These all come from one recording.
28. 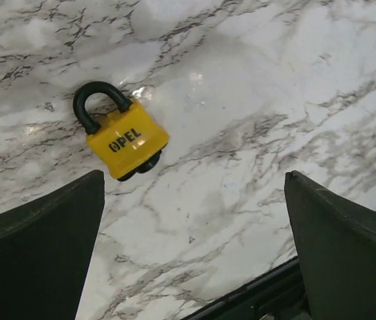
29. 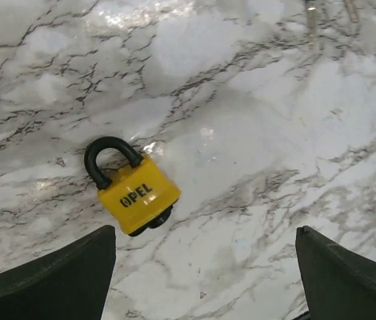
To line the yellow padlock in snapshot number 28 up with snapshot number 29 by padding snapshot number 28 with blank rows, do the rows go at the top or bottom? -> top
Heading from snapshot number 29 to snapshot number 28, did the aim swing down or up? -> down
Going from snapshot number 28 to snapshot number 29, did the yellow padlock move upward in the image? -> no
